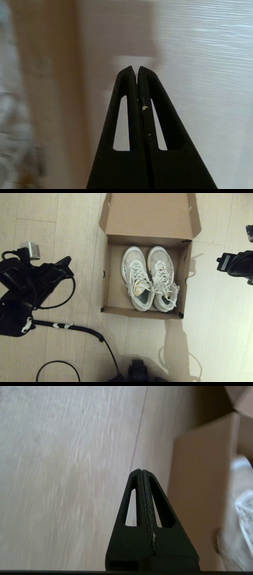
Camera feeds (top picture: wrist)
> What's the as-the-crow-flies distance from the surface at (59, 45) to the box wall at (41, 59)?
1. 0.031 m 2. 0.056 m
1.
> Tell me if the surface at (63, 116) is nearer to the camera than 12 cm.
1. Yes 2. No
2.
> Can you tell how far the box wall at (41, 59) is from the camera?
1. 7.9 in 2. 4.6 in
1.
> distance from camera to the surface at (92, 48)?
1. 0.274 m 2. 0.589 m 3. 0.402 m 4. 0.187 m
1.
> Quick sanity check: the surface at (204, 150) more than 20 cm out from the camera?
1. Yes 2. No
1.
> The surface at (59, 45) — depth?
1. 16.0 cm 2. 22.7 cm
2.
